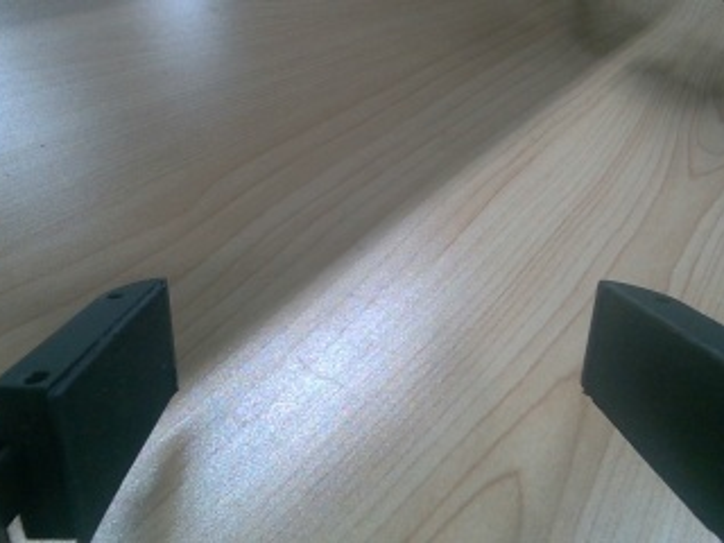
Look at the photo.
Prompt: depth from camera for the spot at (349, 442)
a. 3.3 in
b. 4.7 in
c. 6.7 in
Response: b

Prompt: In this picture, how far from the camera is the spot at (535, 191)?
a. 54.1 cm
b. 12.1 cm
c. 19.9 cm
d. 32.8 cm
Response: c

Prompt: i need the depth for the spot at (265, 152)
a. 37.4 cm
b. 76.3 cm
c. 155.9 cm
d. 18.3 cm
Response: d

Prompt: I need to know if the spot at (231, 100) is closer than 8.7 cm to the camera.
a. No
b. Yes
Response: a

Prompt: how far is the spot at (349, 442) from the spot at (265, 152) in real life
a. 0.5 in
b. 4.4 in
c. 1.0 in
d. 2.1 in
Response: b

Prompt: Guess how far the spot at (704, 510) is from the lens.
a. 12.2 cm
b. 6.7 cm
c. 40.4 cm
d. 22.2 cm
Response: b

